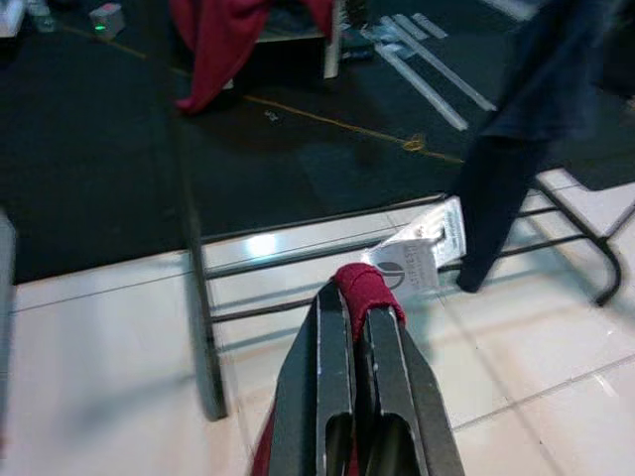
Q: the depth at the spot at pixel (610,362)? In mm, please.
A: 973 mm
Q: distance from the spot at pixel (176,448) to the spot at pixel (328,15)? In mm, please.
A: 1326 mm
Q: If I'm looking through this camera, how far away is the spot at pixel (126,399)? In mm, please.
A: 788 mm
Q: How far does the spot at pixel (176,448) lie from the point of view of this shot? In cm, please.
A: 74.2 cm
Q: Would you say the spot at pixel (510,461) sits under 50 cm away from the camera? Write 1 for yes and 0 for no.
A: 0
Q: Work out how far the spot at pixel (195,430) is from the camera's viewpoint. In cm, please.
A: 76.4 cm
